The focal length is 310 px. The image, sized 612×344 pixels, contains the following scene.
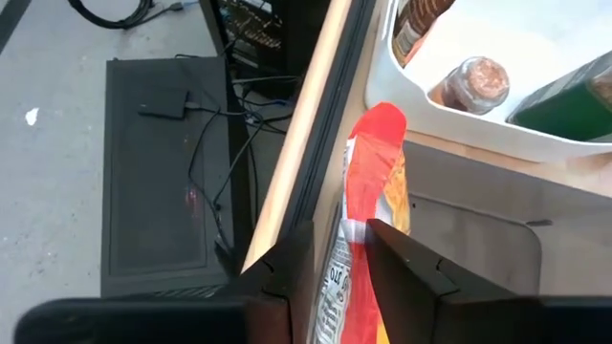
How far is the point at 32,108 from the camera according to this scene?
102.6 centimetres

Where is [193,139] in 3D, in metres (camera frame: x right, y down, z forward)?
(-0.215, -0.066, 0.579)

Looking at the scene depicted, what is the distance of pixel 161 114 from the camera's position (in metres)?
0.58

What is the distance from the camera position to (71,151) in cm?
101.3

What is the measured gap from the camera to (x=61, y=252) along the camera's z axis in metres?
0.95

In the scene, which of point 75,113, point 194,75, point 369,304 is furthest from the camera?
point 75,113

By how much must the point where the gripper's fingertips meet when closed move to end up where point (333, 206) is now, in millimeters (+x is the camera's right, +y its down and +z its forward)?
(9, 5, 125)

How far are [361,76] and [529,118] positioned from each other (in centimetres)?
13.7

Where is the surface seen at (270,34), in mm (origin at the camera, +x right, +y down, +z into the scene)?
(-91, -335, 736)

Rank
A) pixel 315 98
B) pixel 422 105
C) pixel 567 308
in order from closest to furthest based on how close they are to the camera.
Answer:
pixel 567 308, pixel 422 105, pixel 315 98

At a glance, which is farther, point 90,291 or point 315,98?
point 90,291

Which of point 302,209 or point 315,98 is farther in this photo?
point 315,98

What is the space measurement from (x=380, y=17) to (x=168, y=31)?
43.50 inches

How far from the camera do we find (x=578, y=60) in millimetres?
269

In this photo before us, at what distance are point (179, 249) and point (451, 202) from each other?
46.5 cm

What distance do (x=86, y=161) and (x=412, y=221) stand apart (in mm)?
1123

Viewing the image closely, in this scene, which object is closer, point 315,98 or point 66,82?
point 315,98

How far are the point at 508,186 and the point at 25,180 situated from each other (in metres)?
1.30

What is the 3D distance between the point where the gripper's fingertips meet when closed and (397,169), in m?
0.03

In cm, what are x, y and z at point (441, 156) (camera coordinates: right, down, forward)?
(10.3, -1.5, 24.1)

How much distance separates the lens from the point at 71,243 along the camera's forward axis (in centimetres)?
96.2

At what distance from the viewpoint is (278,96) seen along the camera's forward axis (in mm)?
1003

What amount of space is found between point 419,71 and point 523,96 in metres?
0.10

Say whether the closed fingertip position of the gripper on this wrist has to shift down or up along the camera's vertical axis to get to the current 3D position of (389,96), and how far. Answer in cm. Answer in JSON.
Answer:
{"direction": "up", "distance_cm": 7.2}

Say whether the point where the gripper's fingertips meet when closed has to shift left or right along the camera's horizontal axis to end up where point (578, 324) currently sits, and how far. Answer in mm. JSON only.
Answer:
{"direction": "right", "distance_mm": 21}

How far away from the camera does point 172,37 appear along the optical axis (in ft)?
3.67

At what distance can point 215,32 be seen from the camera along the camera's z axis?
2.714 ft
